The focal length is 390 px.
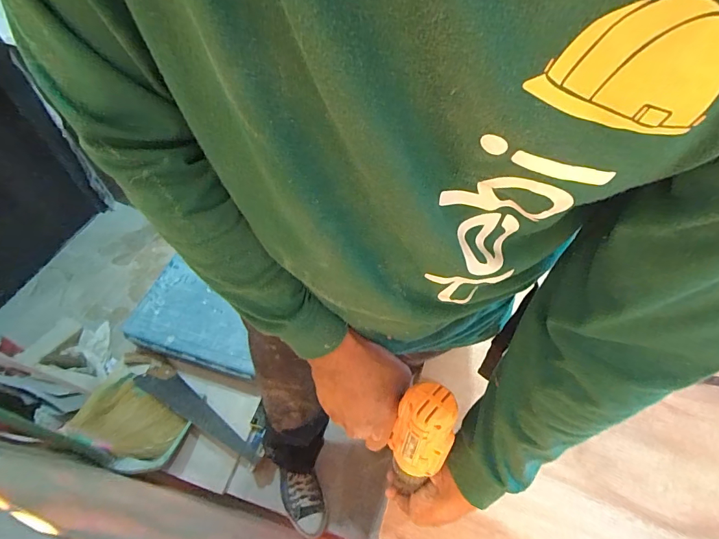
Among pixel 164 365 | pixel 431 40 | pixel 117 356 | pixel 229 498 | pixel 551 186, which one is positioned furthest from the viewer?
pixel 117 356

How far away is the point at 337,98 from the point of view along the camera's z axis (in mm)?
178

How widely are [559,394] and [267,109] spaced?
1.020 feet

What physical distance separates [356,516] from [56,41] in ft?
3.915

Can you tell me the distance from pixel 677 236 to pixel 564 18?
145 mm

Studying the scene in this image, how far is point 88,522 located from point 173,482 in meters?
0.310

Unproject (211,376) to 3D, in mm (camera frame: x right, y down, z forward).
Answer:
(-475, 345, 1267)

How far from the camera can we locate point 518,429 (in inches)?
14.55

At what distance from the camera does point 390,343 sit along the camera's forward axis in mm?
447

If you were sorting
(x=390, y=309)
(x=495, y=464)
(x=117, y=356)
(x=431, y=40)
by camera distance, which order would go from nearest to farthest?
(x=431, y=40) → (x=390, y=309) → (x=495, y=464) → (x=117, y=356)

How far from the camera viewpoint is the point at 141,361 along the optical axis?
127.5 centimetres

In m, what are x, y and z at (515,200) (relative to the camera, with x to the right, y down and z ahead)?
(0.091, -0.040, 0.230)

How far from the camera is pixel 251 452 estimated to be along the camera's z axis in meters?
1.141

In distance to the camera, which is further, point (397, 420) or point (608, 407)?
point (397, 420)

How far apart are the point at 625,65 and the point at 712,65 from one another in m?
0.026

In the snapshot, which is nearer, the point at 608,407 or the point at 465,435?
the point at 608,407

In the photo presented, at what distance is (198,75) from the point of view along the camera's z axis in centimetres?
20.2

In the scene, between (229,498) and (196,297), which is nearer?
(229,498)

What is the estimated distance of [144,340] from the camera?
118.7 cm

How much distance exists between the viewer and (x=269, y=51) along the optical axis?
0.181m

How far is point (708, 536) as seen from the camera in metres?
0.552

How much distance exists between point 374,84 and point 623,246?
18.5cm

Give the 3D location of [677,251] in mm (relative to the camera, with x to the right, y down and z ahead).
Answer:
(178, -10, 221)
